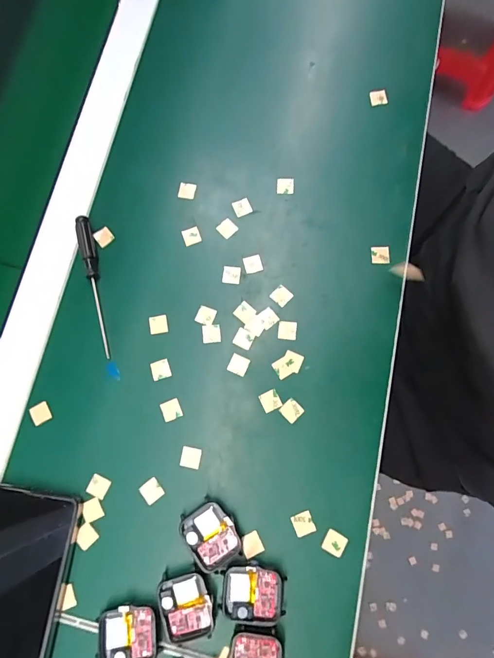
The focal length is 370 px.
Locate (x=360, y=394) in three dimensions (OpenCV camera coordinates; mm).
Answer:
(94, 54, 308)

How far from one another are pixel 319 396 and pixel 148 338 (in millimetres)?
155

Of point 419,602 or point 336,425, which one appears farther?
point 419,602

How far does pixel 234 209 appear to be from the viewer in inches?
13.73

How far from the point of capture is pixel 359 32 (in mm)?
562

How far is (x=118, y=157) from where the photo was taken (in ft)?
1.230

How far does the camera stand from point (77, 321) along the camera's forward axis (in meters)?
0.330

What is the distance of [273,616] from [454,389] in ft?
0.855

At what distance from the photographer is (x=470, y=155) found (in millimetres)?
1323

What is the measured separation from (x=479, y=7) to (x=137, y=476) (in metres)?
1.590

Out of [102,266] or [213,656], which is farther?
[102,266]

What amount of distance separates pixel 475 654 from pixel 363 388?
3.283ft

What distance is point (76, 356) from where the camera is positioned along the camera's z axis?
0.324m

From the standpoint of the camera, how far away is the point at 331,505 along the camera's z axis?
0.292 m

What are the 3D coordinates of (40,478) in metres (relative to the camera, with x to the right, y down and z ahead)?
(-0.171, 0.124, 0.307)

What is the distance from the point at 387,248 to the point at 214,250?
0.511ft

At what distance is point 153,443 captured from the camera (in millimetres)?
308

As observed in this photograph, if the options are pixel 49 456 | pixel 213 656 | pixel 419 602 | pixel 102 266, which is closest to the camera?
pixel 213 656

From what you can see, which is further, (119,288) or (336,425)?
(119,288)

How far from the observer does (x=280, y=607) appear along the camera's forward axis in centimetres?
27.4

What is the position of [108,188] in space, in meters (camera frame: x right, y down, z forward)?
(-0.135, -0.137, 0.362)

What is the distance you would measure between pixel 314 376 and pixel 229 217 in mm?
164

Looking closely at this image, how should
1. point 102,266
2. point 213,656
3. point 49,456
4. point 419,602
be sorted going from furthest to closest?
point 419,602, point 102,266, point 49,456, point 213,656
